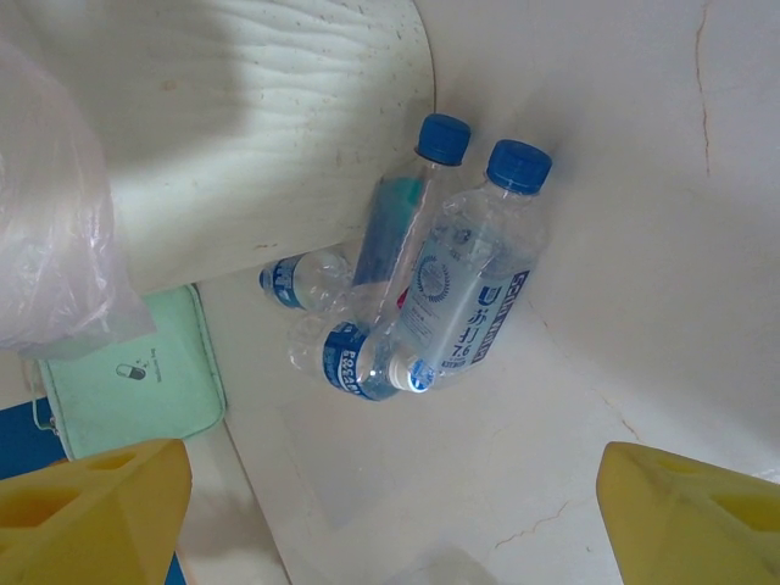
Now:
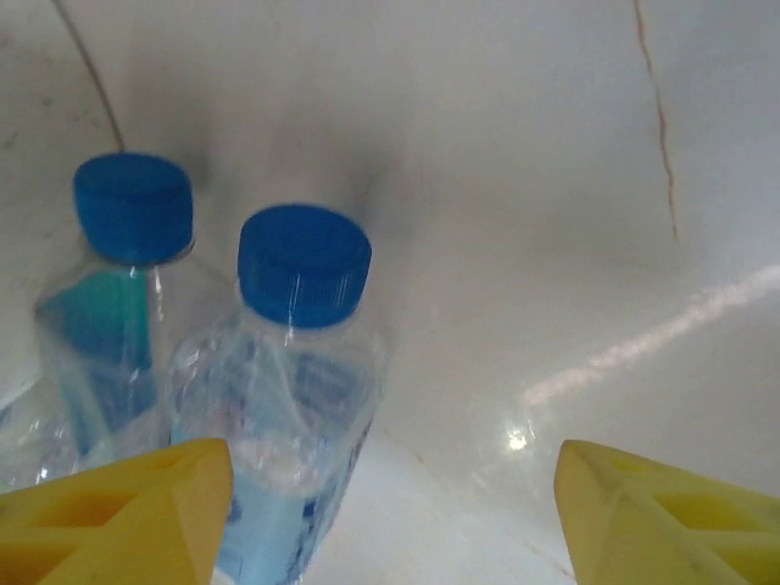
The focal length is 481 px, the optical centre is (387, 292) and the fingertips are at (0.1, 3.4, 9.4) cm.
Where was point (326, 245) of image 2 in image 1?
[535, 155]
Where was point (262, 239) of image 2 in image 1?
[506, 146]
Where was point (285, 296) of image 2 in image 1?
[512, 169]
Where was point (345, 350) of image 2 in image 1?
[526, 219]
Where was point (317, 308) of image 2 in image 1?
[524, 177]
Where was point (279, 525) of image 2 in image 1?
[466, 301]
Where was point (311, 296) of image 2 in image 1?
[522, 171]
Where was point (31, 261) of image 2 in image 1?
[387, 156]
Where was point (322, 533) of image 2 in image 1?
[477, 344]
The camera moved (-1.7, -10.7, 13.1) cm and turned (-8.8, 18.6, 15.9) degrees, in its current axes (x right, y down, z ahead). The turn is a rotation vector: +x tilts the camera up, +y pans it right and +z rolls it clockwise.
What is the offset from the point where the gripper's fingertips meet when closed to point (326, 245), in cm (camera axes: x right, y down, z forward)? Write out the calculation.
Match in image 1: (535, 155)
Lens distortion: small
Corrected for the turn = (535, 155) rotated by (8.8, -18.6, -15.9) degrees = (326, 62)
Parallax in y = 62 − 245 = -183 px
Pixels from centre = 62 − 292 = -230 px
Depth = (focal length × move down − pixels from centre × move ahead) ÷ parallax = (481 × (-10.7) − (-230) × 13.1) ÷ (-183) = (-5146.7 − (-3013)) ÷ (-183) = -2133.7 ÷ (-183) = 11.7 cm
Right of the camera = (x − centre x) × depth ÷ focal length = (326 − 387) × 11.7 ÷ 481 = -1.5 cm
Down from the camera = (y − centre y) × depth ÷ focal length = (245 − 292) × 11.7 ÷ 481 = -1.1 cm
Offset = (right, down, depth) − fingertips = (-1.5, -1.1, 11.7) − (0.1, 3.4, 9.4) = (-1.6, -4.5, 2.3) cm
Would the fingertips close on that exact spot? no
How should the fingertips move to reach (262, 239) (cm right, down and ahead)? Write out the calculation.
Match in image 1: (506, 146)
Lens distortion: small
Corrected for the turn = (506, 146) rotated by (8.8, -18.6, -15.9) degrees = (294, 57)
Parallax in y = 57 − 239 = -182 px
Pixels from centre = 57 − 292 = -235 px
Depth = (focal length × move down − pixels from centre × move ahead) ÷ parallax = (481 × (-10.7) − (-235) × 13.1) ÷ (-182) = (-5146.7 − (-3078.5)) ÷ (-182) = -2068.2 ÷ (-182) = 11.4 cm
Right of the camera = (x − centre x) × depth ÷ focal length = (262 − 387) × 11.4 ÷ 481 = -3.0 cm
Down from the camera = (y − centre y) × depth ÷ focal length = (239 − 292) × 11.4 ÷ 481 = -1.3 cm
Offset = (right, down, depth) − fingertips = (-3.0, -1.3, 11.4) − (0.1, 3.4, 9.4) = (-3.1, -4.7, 2.0) cm
Would the fingertips close on that exact spot? no
